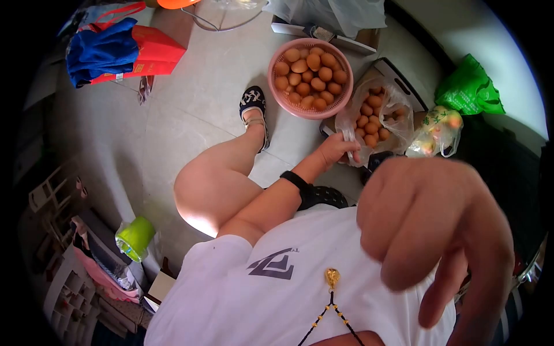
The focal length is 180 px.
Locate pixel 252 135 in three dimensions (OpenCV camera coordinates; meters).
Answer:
(-0.089, -0.145, 0.497)

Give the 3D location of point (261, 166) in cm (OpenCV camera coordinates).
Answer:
(-8.7, -7.8, 73.3)

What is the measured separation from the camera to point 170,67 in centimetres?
49.7

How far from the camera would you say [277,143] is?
2.215 ft

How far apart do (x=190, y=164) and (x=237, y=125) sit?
0.42 meters

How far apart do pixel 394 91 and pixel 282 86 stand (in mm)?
328

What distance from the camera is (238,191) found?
0.30 m

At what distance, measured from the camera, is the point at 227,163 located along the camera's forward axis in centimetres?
33.2

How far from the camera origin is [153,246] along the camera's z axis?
1611 mm

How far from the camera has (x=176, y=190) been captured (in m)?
0.25

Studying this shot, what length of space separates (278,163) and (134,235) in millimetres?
1040

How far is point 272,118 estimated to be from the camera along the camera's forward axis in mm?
640

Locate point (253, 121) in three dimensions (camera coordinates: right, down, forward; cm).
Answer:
(-10.0, -21.5, 56.9)

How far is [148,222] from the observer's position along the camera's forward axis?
0.95 meters

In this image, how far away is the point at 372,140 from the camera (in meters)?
0.57
